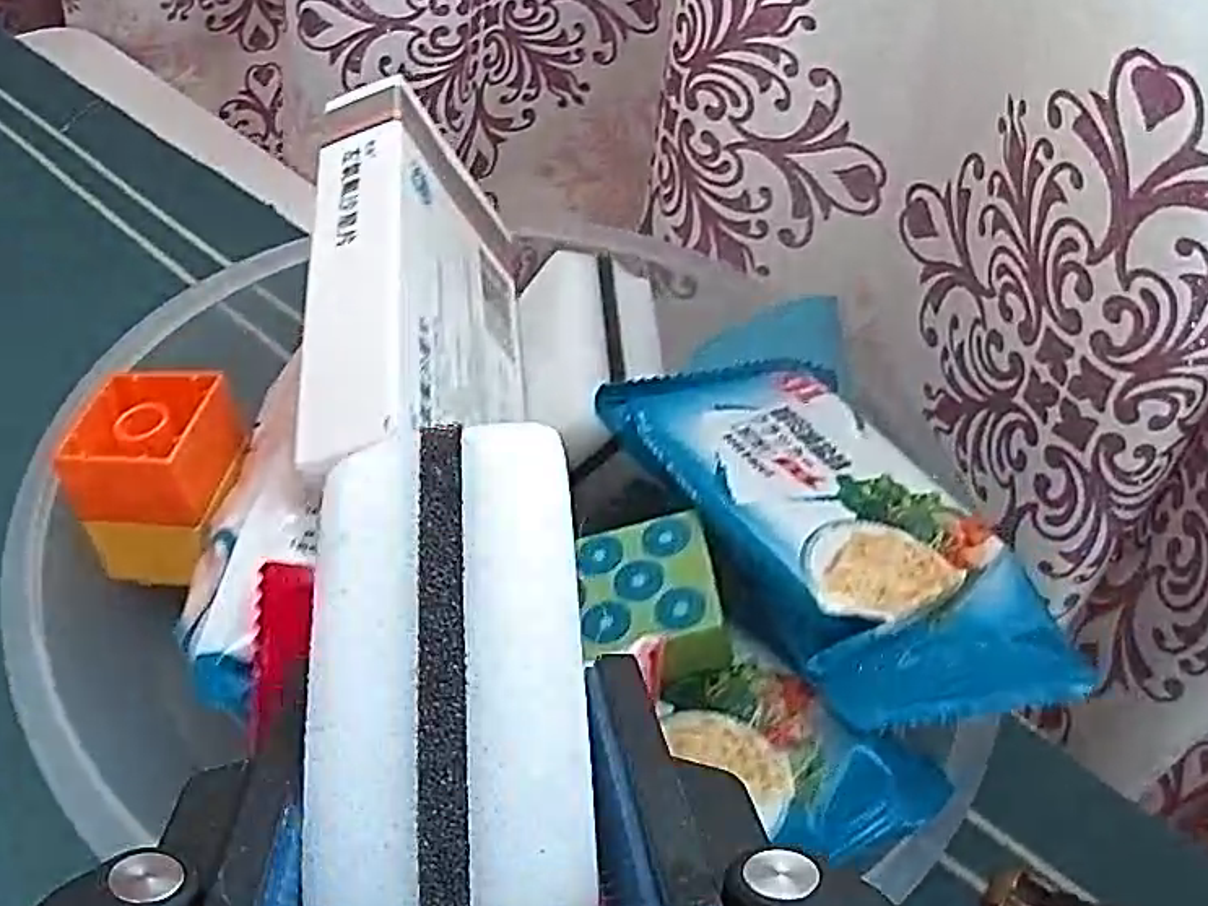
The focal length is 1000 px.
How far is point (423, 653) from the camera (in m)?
0.098
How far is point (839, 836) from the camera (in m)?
0.157
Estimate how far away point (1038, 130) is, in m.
0.178
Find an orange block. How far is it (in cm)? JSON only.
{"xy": [153, 451], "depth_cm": 20.9}
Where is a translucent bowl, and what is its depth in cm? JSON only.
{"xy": [108, 708], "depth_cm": 18.7}
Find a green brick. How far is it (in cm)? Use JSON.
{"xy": [649, 576], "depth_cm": 18.6}
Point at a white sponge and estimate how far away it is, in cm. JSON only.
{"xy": [451, 856], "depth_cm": 8.5}
